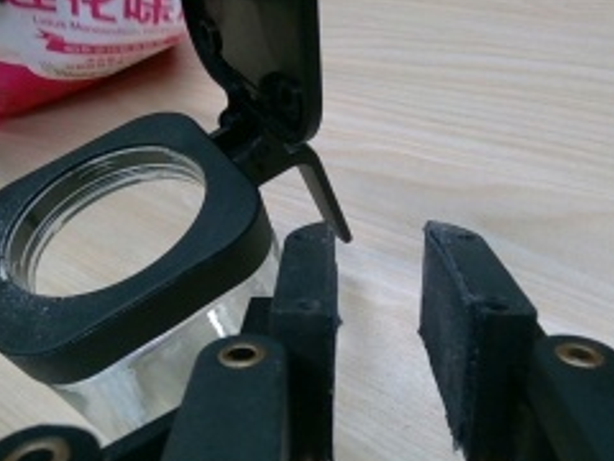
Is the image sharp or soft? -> Somewhat soft and low resolution
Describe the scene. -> A clear container with a black rim and an open black flip lid stands on a light wood-grain surface. A pink and white package with printed characters is in the upper left corner. Two black gripper jaws reach in from the bottom, open and empty.
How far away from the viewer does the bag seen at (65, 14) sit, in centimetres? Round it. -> It's 28 cm away.
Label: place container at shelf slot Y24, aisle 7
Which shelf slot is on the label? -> Y24
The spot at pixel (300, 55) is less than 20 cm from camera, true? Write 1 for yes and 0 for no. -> 1
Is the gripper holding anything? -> No, its jaws are open with nothing between them.
